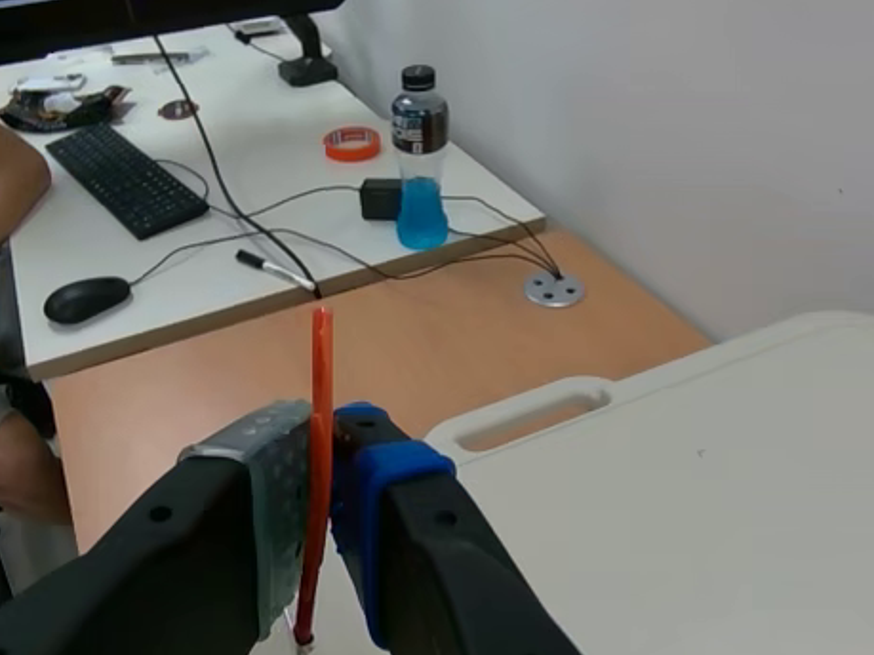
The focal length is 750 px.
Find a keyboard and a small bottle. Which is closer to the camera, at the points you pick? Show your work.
Keyboard: at (134, 189), depth: about 109.7 cm
Small bottle: at (417, 113), depth: about 85.4 cm
Comparison: 85.4 < 109.7
Closer: small bottle
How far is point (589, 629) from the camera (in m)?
0.35
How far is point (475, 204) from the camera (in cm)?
104.1
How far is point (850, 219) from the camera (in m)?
0.64
